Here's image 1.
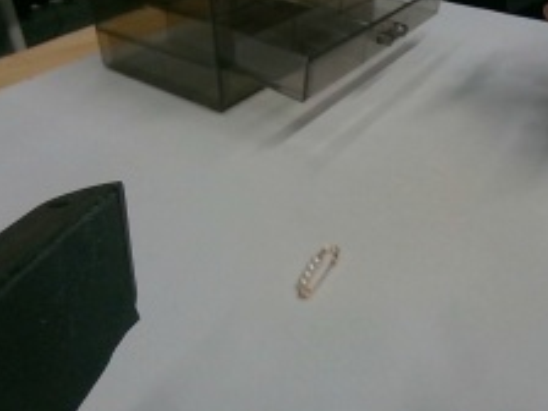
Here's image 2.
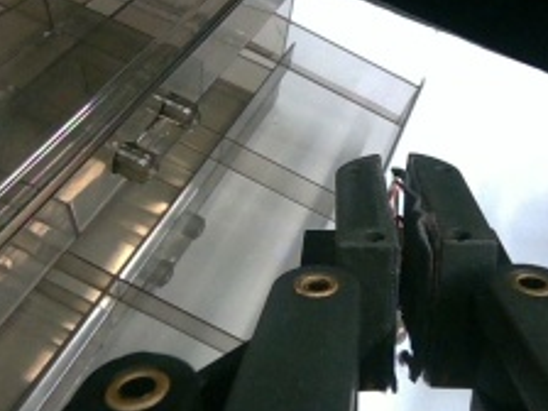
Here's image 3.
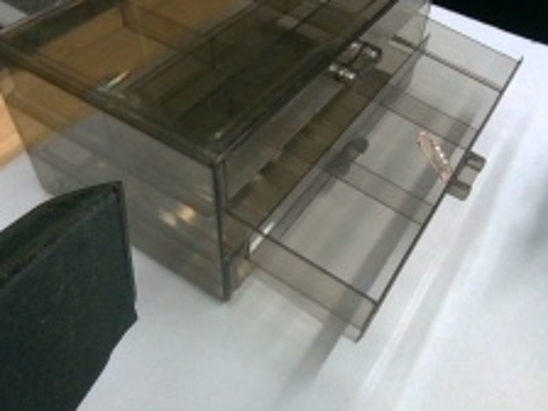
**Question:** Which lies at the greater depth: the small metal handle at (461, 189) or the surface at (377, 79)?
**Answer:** surface at (377, 79)

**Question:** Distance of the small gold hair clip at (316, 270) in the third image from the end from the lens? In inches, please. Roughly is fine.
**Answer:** 11

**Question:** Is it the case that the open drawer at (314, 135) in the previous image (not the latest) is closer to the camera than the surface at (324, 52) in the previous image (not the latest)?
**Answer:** no

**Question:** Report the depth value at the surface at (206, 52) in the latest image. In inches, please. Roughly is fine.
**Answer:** 11

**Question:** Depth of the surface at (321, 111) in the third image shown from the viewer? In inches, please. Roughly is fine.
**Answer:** 11

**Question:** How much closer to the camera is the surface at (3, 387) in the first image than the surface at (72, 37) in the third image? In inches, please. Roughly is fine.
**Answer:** 8

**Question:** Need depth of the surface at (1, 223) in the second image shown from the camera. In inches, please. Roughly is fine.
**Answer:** 5

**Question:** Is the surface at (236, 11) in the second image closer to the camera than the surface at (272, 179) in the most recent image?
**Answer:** yes

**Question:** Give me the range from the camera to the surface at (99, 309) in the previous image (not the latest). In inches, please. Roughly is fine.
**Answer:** 7

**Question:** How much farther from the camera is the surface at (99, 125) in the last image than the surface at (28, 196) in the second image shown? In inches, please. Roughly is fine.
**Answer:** 4

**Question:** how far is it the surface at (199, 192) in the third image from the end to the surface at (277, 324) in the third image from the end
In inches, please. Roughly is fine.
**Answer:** 4

